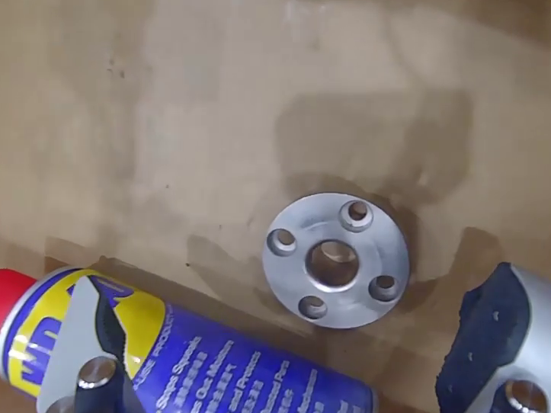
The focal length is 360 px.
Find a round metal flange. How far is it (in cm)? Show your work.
Pixel: (337, 257)
Opposite edges: (263, 260), (408, 260)
Size in pixels = 408 − 263 = 145 px
Actual size ≈ 5.5 cm
Depth = focal length × actual size ÷ size in pixels = 360 × 5.5 ÷ 145 = 13.7 cm
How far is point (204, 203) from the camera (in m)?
0.166
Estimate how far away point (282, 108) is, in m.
0.142
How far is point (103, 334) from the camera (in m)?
0.096
